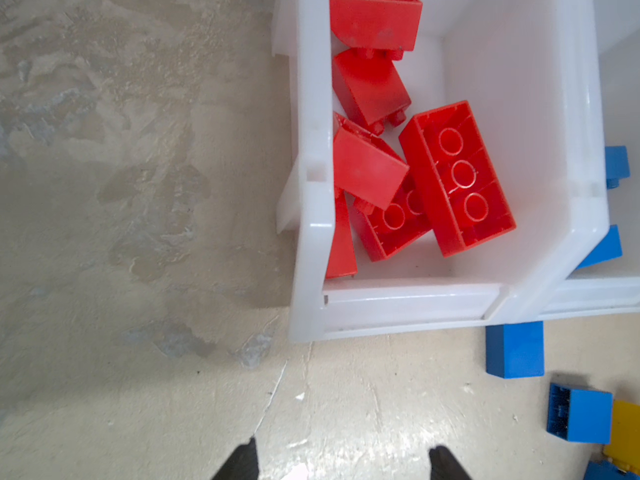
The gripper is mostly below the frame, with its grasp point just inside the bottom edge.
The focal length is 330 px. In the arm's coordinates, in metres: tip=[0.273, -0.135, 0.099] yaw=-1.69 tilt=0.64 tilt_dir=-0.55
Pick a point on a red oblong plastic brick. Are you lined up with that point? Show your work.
Red oblong plastic brick: pixel (376, 17)
Going straight down, the gripper lands at: (294, 399)
Error right in the image ≈ 0.029 m
Error up in the image ≈ 0.172 m
Image right, in the arm's axes = (cos(yaw), sin(yaw)) = (cos(-1.69), sin(-1.69)) = (-0.119, -0.993)
Image up, in the arm's axes = (-sin(yaw), cos(yaw)) = (0.993, -0.119)
Move = error right · image right + error up · image up = 0.029 · (-0.119, -0.993) + 0.172 · (0.993, -0.119) = (0.167, -0.049) m
Goal = tip + move = (0.273, -0.135) + (0.167, -0.049) = (0.440, -0.184) m
Length of the move = √(0.167² + (-0.049)²) = 0.174 m
Lined up (within 0.02 m)? 0.174 ≥ 0.02, so no
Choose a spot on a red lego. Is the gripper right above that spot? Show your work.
Red lego: pixel (441, 142)
Going straight down, the gripper lands at: (294, 399)
Error right in the image ≈ 0.064 m
Error up in the image ≈ 0.120 m
Image right, in the arm's axes = (cos(yaw), sin(yaw)) = (cos(-1.69), sin(-1.69)) = (-0.119, -0.993)
Image up, in the arm's axes = (-sin(yaw), cos(yaw)) = (0.993, -0.119)
Move = error right · image right + error up · image up = 0.064 · (-0.119, -0.993) + 0.120 · (0.993, -0.119) = (0.112, -0.078) m
Goal = tip + move = (0.273, -0.135) + (0.112, -0.078) = (0.385, -0.213) m
Length of the move = √(0.112² + (-0.078)²) = 0.136 m
Lined up (within 0.02 m)? 0.136 ≥ 0.02, so no
